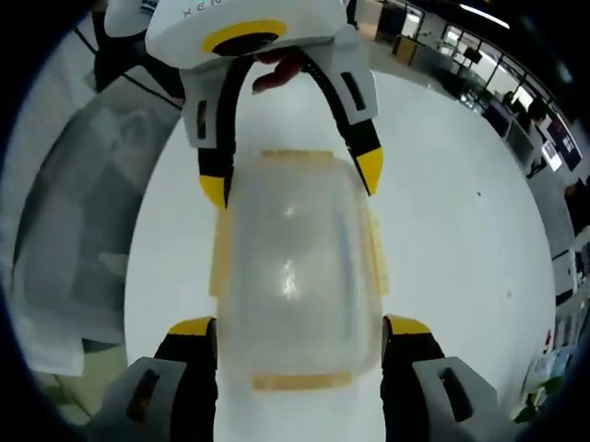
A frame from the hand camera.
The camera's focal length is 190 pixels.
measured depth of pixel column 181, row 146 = 26.0cm
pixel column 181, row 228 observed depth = 20.4cm
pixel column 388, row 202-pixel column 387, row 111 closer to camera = Pixel column 388, row 202
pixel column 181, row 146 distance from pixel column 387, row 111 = 40.3cm
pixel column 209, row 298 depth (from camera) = 17.5cm
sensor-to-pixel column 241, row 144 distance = 26.1cm
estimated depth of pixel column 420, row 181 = 25.2cm
